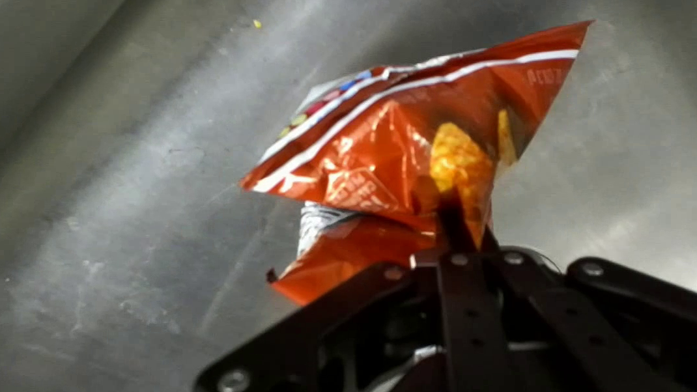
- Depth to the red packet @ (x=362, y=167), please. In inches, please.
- 5.7in
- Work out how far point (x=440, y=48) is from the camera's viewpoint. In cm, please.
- 23.2cm
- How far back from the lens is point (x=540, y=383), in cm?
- 8.6cm
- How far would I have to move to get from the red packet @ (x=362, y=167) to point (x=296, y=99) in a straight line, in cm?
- 10.4cm
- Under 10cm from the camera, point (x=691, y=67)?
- no
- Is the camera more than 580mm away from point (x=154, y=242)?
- no
